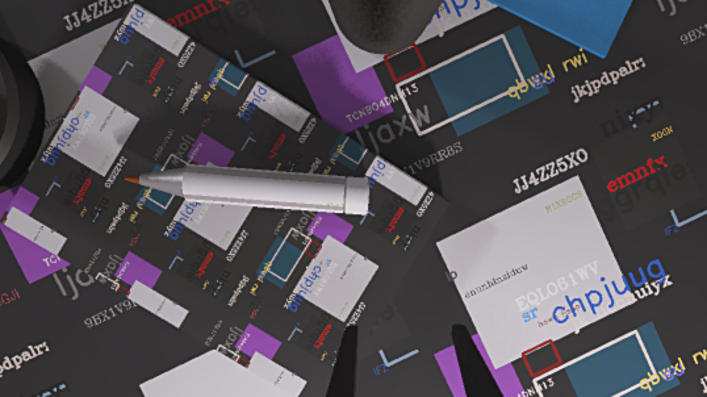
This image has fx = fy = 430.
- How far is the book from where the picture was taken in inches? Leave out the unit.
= 8
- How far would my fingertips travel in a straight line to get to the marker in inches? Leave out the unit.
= 3
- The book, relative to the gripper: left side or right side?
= left
